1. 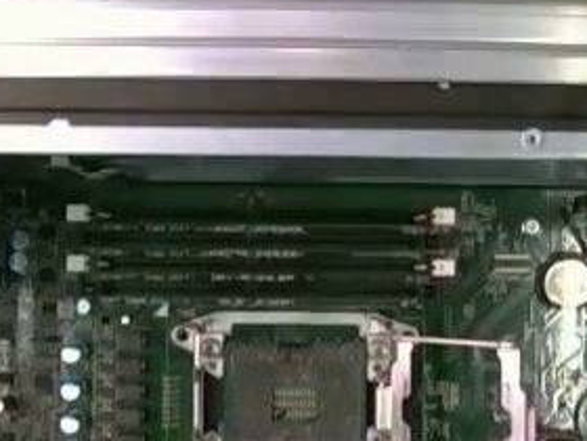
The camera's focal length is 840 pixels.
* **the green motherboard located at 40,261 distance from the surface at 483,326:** 7.4 inches
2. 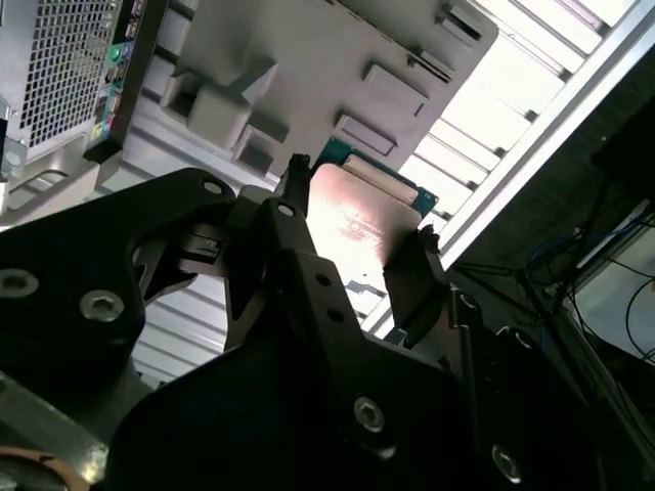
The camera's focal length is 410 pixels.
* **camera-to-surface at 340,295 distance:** 3.3 inches
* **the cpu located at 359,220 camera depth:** 5.7 inches
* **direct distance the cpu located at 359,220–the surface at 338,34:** 9.6 inches
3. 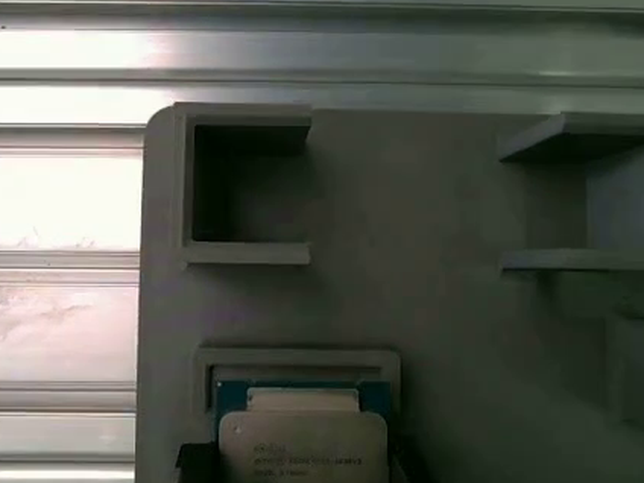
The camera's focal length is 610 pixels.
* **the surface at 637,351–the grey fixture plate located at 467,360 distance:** 1.8 inches
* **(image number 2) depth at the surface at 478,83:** 13.7 inches
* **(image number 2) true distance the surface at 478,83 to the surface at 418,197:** 10.2 inches
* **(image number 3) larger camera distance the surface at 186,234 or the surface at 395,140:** the surface at 395,140
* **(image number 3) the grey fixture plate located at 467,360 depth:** 7.3 inches
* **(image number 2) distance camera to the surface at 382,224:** 5.7 inches
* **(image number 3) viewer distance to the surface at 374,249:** 7.2 inches
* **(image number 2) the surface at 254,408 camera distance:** 2.5 inches
